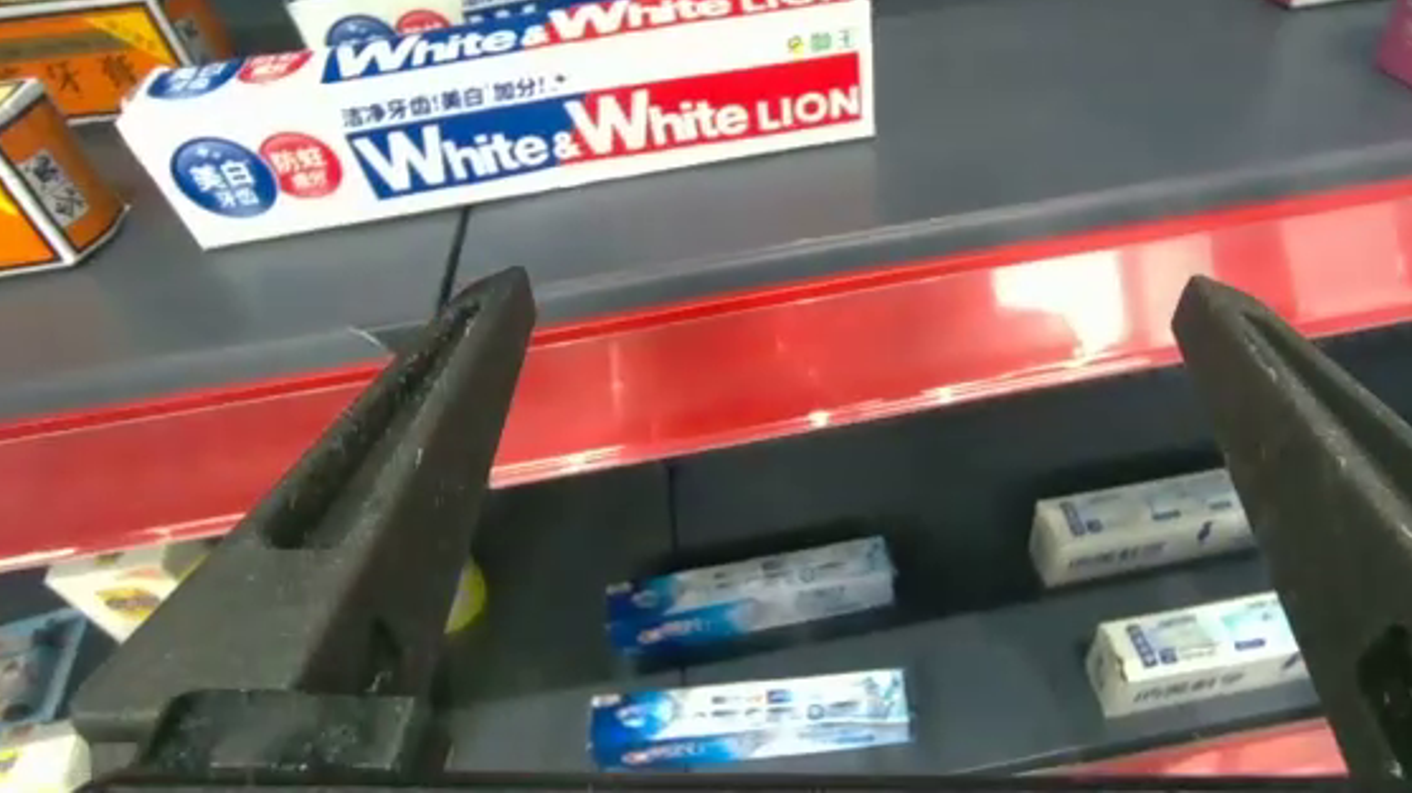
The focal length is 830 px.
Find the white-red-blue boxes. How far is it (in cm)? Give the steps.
Location: (500, 135)
Edge pixels: (144, 166), (870, 51)
Size in the image = √((870 − 144)² + (166 − 51)²) = 735 px
Actual size ≈ 21.0 cm
Distance = focal length × actual size / size in the image = 830 × 21.0 / 735 = 23.7 cm
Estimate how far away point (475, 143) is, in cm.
24.5
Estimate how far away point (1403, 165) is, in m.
0.232
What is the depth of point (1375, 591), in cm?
8.2
